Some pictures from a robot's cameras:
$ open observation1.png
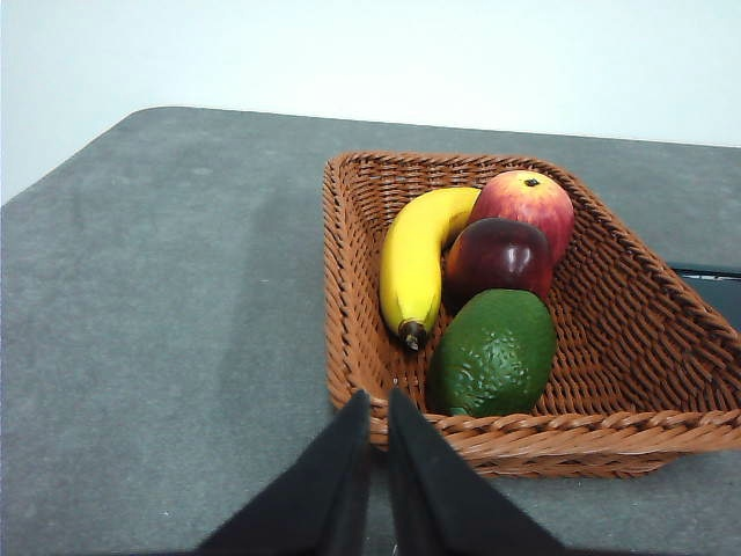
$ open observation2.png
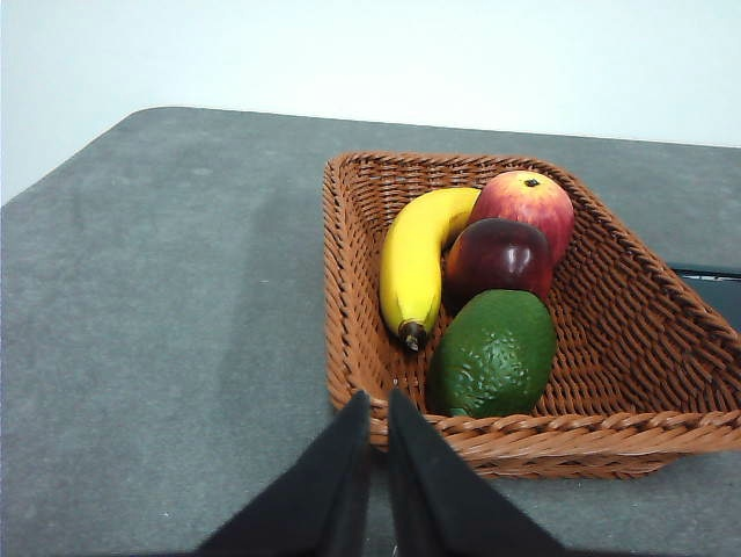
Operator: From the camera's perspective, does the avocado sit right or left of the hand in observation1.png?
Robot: right
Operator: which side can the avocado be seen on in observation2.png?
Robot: right
